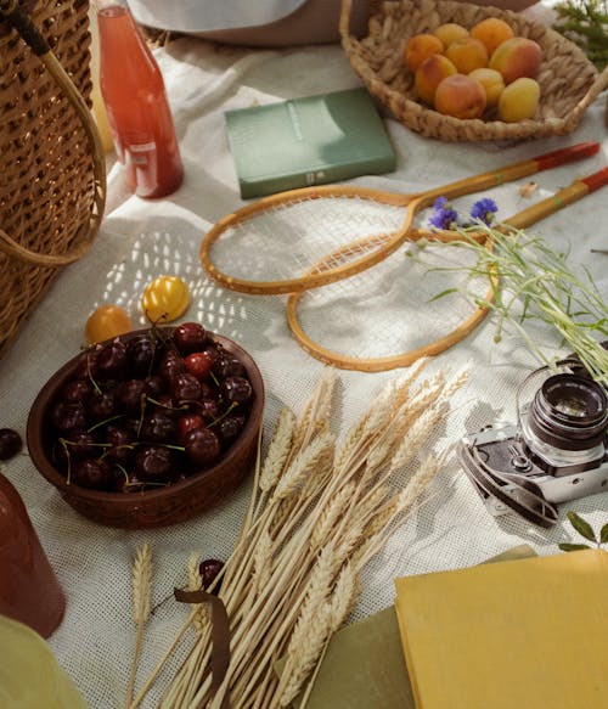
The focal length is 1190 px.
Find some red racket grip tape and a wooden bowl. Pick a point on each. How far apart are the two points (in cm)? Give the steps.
Red racket grip tape: at (567, 155), depth ≈ 126.0 cm
Wooden bowl: at (168, 495), depth ≈ 92.7 cm
Offset in the image plane ≈ 49.9 cm
Depth offset = 126.0 − 92.7 = 33.3 cm
Distance = √(offset in the image plane² + depth offset²) = √(49.9² + 33.3²) = 60.0 cm
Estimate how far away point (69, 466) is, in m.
0.939
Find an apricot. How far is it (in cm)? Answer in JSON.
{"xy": [517, 58], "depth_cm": 127.7}
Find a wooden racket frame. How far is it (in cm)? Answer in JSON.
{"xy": [371, 196], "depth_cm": 120.9}
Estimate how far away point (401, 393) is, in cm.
99.2
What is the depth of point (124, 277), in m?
1.188
